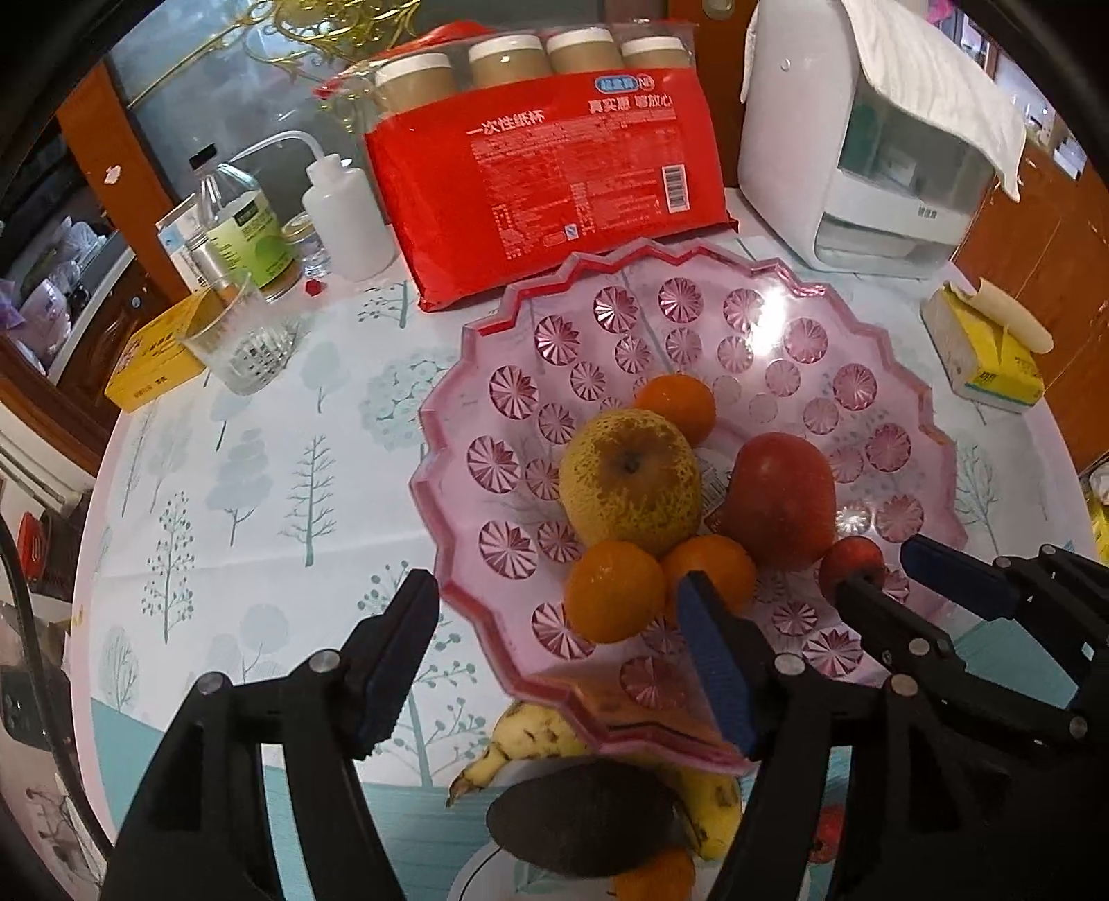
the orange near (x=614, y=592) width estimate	1.5 in
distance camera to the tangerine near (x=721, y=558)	6.4 in
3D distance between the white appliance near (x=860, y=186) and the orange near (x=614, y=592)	13.7 in
